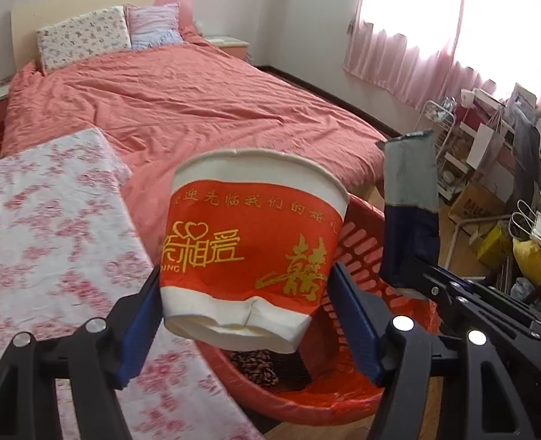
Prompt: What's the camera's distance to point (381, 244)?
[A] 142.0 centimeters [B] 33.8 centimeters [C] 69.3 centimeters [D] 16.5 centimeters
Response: B

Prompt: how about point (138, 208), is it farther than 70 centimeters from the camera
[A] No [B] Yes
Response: A

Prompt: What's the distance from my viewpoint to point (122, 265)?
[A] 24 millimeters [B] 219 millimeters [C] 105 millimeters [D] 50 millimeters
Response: B

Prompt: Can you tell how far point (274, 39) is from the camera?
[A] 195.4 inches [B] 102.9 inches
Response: B

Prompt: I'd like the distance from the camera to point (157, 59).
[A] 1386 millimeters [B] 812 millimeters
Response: A

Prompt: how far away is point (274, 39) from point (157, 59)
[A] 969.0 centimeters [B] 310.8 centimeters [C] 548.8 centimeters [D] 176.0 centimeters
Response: D

